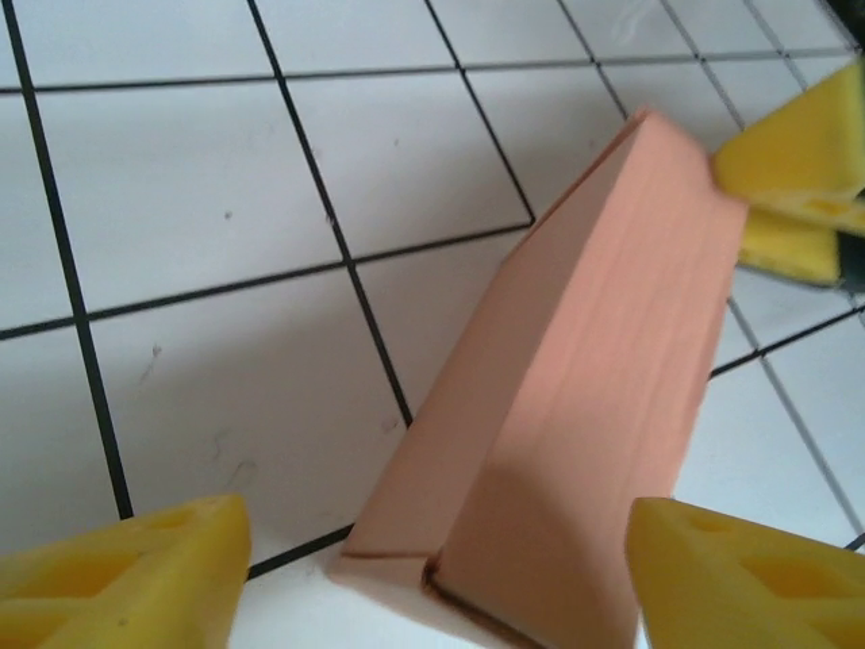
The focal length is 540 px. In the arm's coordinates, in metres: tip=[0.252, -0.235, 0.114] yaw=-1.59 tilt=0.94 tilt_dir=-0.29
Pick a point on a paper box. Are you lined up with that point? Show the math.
Paper box: pixel (557, 415)
Going straight down, the gripper lands at: (349, 542)
Gap right in the image ≈ 0.029 m
Gap up in the image ≈ 0.023 m
Image right, in the arm's axes = (cos(yaw), sin(yaw)) = (cos(-1.59), sin(-1.59)) = (-0.019, -1.000)
Image up, in the arm's axes = (-sin(yaw), cos(yaw)) = (1.000, -0.019)
Move = gap right * image right + gap up * image up = 0.029 * (-0.019, -1.000) + 0.023 * (1.000, -0.019) = (0.022, -0.029) m
New position = tip + move = (0.252, -0.235) + (0.022, -0.029) = (0.274, -0.264) m
Distance to move = sqrt(0.022^2 + (-0.029)^2) = 0.036 m
Lined up (within 0.02 m)? 0.036 >= 0.02, so no
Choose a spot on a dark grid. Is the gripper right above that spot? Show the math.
Dark grid: pixel (29, 91)
Going straight down, the gripper lands at: (349, 542)
Gap right in the image ≈ -0.132 m
Gap up in the image ≈ 0.163 m
Image right, in the arm's axes = (cos(yaw), sin(yaw)) = (cos(-1.59), sin(-1.59)) = (-0.019, -1.000)
Image up, in the arm's axes = (-sin(yaw), cos(yaw)) = (1.000, -0.019)
Move = gap right * image right + gap up * image up = -0.132 * (-0.019, -1.000) + 0.163 * (1.000, -0.019) = (0.166, 0.129) m
New position = tip + move = (0.252, -0.235) + (0.166, 0.129) = (0.418, -0.106) m
Distance to move = sqrt(0.166^2 + 0.129^2) = 0.210 m
Lined up (within 0.02 m)? 0.210 >= 0.02, so no
